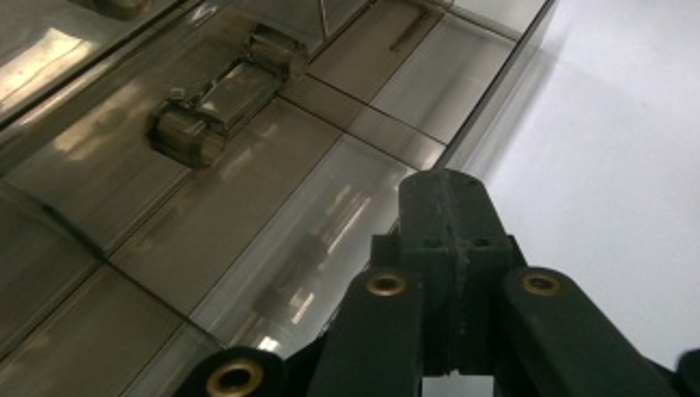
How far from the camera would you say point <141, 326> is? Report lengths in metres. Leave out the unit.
0.12
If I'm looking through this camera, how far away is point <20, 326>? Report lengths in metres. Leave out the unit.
0.08
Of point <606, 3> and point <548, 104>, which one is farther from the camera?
point <606, 3>
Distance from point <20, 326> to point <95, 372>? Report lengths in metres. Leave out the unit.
0.04
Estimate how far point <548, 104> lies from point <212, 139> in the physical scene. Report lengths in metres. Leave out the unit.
0.12
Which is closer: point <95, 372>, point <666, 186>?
point <95, 372>
